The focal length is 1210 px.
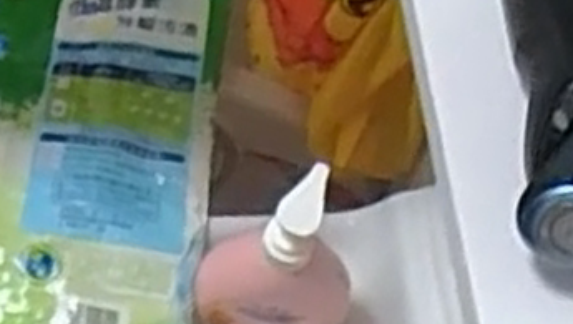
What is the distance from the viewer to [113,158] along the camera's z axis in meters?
0.747

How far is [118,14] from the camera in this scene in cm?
80.0

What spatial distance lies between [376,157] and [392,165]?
0.041 ft

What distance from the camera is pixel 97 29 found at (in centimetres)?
78.9

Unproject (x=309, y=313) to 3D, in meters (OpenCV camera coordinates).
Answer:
(0.013, 0.085, 0.684)

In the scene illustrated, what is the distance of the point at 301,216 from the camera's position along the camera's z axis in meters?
0.610

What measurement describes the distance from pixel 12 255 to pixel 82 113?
104 millimetres

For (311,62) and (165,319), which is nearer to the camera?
(165,319)

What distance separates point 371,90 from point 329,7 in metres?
0.062

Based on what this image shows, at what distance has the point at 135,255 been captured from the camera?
72.3 cm

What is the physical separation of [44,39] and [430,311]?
306 millimetres

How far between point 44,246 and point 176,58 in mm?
158

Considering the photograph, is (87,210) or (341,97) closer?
(87,210)

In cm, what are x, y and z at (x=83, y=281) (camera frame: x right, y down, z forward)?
(-12.0, 7.1, 71.4)

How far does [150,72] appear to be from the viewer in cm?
78.2

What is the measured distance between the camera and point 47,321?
2.307 feet

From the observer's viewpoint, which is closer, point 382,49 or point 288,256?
point 288,256

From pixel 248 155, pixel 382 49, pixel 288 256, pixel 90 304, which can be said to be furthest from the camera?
pixel 248 155

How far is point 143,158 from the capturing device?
0.752 meters

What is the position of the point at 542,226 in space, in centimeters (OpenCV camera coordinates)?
(7.7, 2.0, 37.5)

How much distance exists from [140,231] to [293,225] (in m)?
0.151

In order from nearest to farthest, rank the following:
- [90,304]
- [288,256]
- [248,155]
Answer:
[288,256]
[90,304]
[248,155]

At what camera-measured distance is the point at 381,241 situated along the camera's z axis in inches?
30.11
